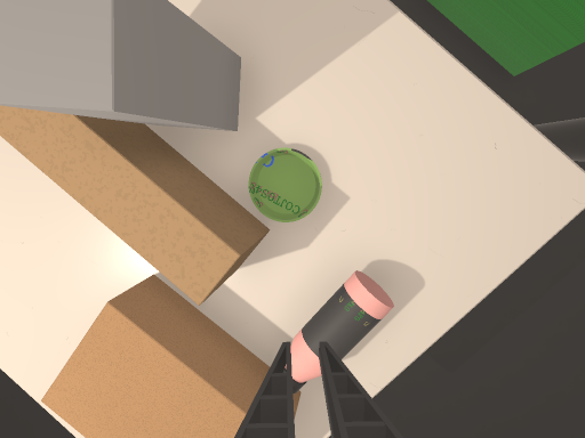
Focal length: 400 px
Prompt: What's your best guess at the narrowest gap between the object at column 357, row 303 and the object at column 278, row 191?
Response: 0.067 m

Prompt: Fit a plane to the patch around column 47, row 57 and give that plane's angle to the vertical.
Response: 90°

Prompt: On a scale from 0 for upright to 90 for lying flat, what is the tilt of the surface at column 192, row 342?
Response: 0°

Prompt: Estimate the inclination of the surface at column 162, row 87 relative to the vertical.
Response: 0°

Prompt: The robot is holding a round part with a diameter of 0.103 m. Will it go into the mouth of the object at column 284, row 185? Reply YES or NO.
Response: NO

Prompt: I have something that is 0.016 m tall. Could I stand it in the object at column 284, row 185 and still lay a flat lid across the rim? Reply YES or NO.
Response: NO

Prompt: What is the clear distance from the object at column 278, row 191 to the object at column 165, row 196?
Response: 0.010 m

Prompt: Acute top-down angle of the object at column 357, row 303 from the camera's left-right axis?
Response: 51°

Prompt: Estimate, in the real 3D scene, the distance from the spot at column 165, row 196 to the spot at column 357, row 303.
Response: 0.180 m

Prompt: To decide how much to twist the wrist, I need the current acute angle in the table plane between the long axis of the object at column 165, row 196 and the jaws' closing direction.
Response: 39°

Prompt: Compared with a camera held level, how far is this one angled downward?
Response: 76°

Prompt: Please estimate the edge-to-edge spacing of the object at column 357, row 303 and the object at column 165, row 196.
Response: 0.084 m

